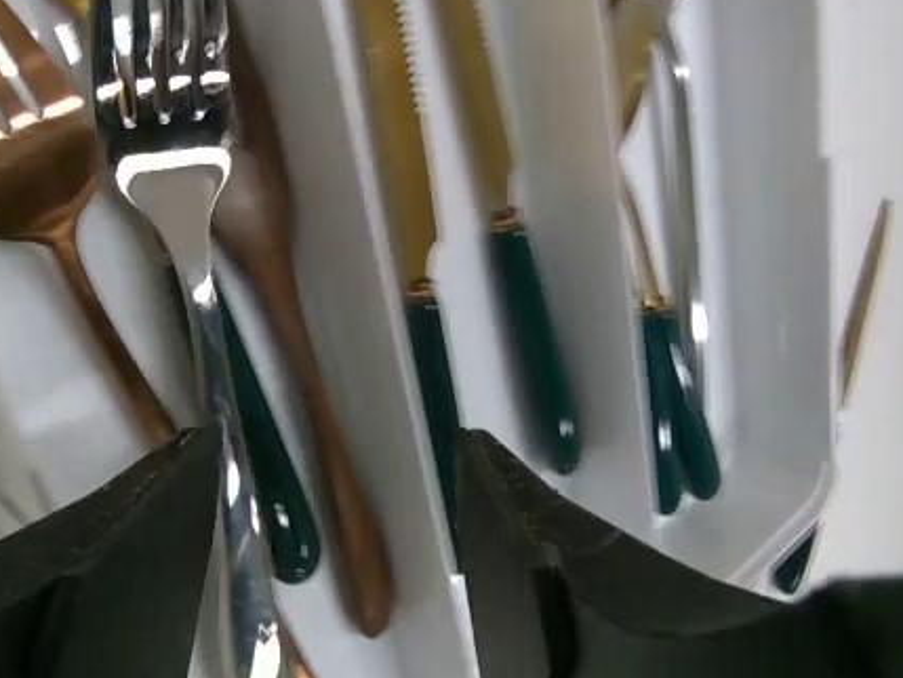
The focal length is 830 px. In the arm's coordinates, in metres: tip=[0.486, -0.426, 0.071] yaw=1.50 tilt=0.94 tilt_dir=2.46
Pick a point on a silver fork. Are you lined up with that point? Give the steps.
Silver fork: at (161, 49)
Spot straight below the gripper: (228, 407)
Error right in the picture ≈ -0.012 m
Error up in the picture ≈ 0.073 m
Picture right, in the arm's axes = (cos(yaw), sin(yaw)) = (cos(1.50), sin(1.50)) = (0.071, 0.997)
Picture up, in the arm's axes = (-sin(yaw), cos(yaw)) = (-0.997, 0.071)
Move = error right × picture right + error up × picture up = -0.012 × (0.071, 0.997) + 0.073 × (-0.997, 0.071) = (-0.074, -0.007) m
New position = tip + move = (0.486, -0.426) + (-0.074, -0.007) = (0.412, -0.433) m
Distance to move = √((-0.074)² + (-0.007)²) = 0.074 m
Lined up (within 0.02 m)? 0.074 ≥ 0.02, so no
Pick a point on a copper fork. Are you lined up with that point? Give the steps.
Copper fork: at (22, 175)
Spot straight below the gripper: (228, 407)
Error right in the picture ≈ -0.043 m
Error up in the picture ≈ 0.048 m
Picture right, in the arm's axes = (cos(yaw), sin(yaw)) = (cos(1.50), sin(1.50)) = (0.071, 0.997)
Picture up, in the arm's axes = (-sin(yaw), cos(yaw)) = (-0.997, 0.071)
Move = error right × picture right + error up × picture up = -0.043 × (0.071, 0.997) + 0.048 × (-0.997, 0.071) = (-0.051, -0.039) m
New position = tip + move = (0.486, -0.426) + (-0.051, -0.039) = (0.435, -0.465) m
Distance to move = √((-0.051)² + (-0.039)²) = 0.064 m
Lined up (within 0.02 m)? 0.064 ≥ 0.02, so no
